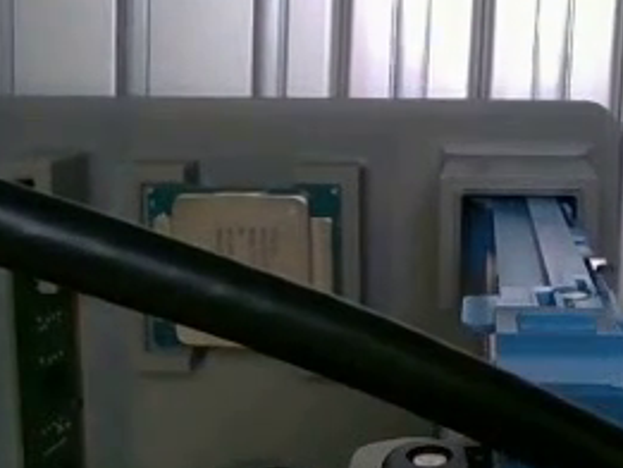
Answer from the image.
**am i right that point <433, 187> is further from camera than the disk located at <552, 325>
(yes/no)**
yes

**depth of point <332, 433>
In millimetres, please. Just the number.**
281

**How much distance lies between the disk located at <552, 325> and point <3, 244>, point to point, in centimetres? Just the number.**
6.6

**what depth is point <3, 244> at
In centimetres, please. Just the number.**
8.0

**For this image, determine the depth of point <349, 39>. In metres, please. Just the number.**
0.263

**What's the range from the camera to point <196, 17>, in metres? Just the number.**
0.271

